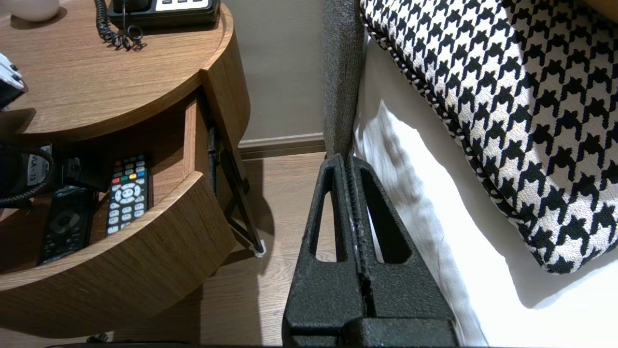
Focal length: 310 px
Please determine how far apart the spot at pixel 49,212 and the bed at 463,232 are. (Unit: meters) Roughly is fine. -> 0.47
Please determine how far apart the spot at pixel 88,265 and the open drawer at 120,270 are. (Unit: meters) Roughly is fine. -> 0.03
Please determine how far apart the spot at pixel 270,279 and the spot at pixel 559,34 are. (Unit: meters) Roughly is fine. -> 0.74
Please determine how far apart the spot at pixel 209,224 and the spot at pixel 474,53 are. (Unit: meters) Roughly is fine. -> 0.29
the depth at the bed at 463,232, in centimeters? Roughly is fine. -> 28
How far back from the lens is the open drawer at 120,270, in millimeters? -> 258
